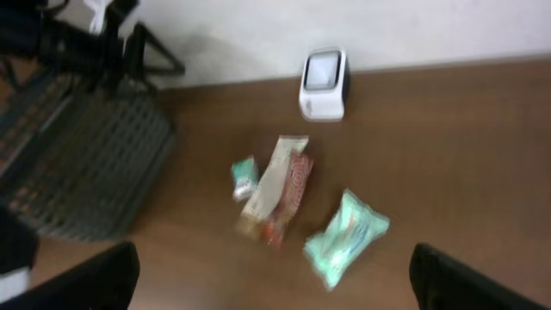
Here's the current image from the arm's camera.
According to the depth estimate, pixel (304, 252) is 454 millimeters from the camera.
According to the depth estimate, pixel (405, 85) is 562 millimeters from the camera.
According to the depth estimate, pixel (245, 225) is 472 millimeters from the camera.
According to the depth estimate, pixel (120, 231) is 638 millimeters from the camera.
